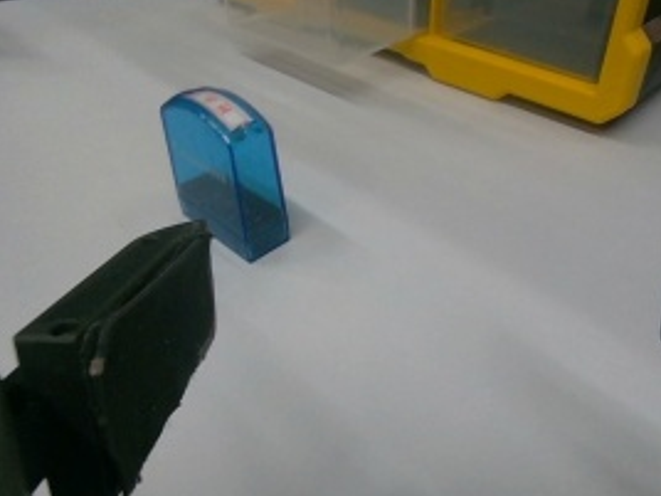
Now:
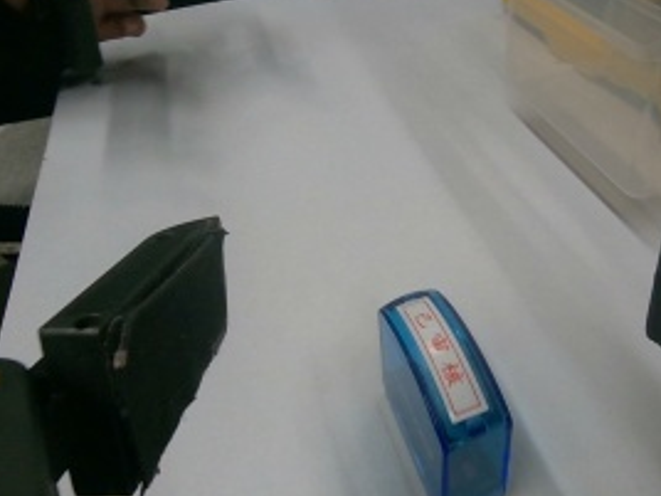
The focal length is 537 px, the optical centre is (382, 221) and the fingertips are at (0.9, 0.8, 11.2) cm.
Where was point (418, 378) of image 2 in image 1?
[200, 119]
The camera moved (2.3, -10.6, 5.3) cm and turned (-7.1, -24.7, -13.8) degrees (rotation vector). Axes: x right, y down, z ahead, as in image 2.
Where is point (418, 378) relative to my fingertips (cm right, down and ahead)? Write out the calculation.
In image 1: (200, 119)
Lens distortion: small
With the camera's turn undone = (200, 119) rotated by (7.1, 24.7, 13.8) degrees = (472, 40)
Parallax in y = 40 - 378 = -338 px
Pixels from centre = 40 - 221 = -181 px
Depth = (focal length * move down - pixels from centre * move ahead) / parallax = (537 * (-10.6) - (-181) * 5.3) / (-338) = (-5692.2 - (-959.3)) / (-338) = -4732.9 / (-338) = 14.0 cm
Right of the camera = (x - centre x) * depth / focal length = (418 - 382) * 14.0 / 537 = 0.9 cm
Down from the camera = (y - centre y) * depth / focal length = (378 - 221) * 14.0 / 537 = 4.1 cm
Offset = (right, down, depth) - fingertips = (0.9, 4.1, 14.0) - (0.9, 0.8, 11.2) = (0.0, 3.3, 2.8) cm
Is that point where the fingertips would close? no
